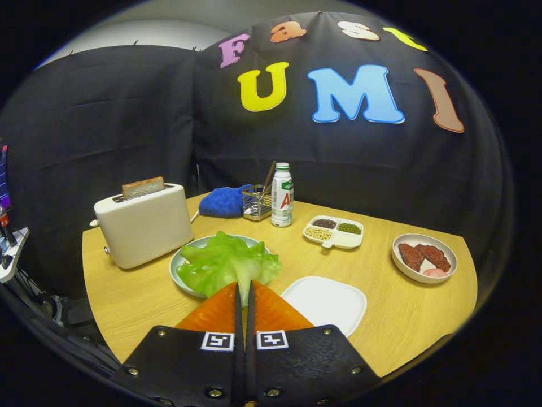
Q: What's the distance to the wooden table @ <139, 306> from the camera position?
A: It's about 209 millimeters away.
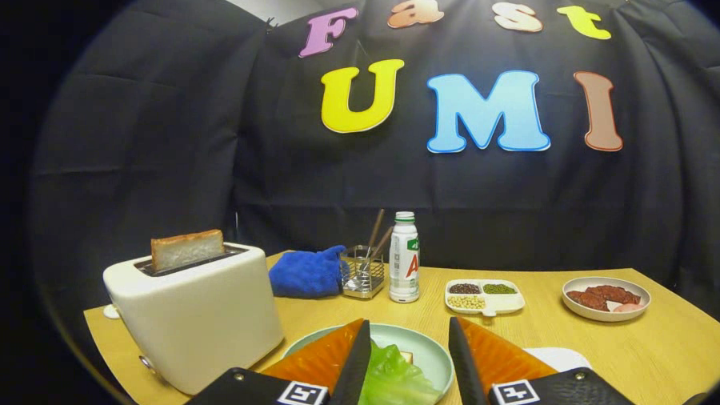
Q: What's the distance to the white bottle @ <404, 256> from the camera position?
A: It's about 489 millimeters away.
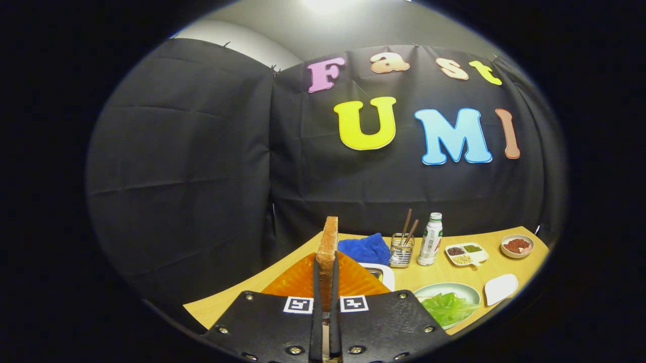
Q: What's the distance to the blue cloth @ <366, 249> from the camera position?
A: It's about 511 millimeters away.
